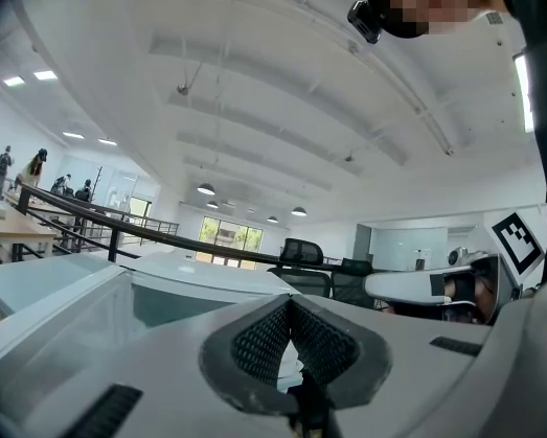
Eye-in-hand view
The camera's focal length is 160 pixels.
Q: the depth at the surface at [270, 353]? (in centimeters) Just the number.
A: 7.7
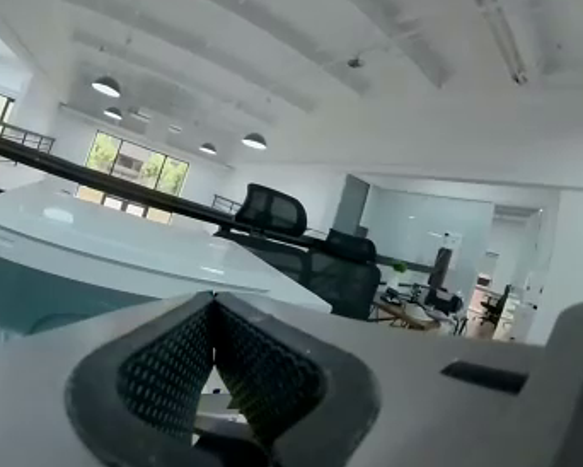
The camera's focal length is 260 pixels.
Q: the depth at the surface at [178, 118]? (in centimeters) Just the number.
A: 507.7
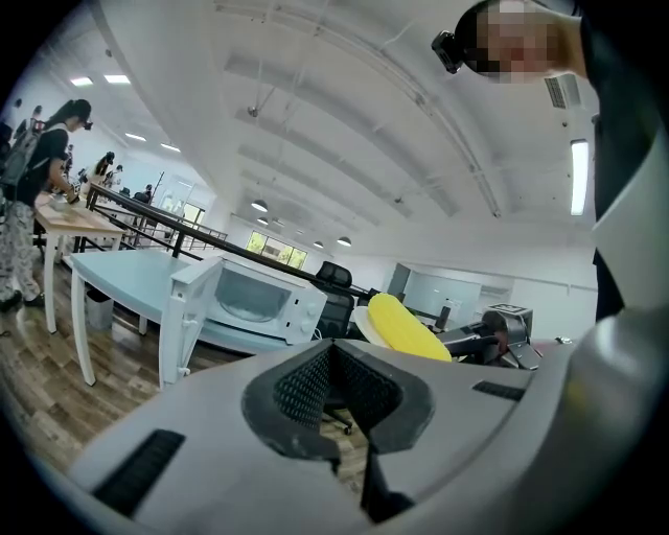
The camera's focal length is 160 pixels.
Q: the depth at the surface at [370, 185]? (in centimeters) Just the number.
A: 387.2
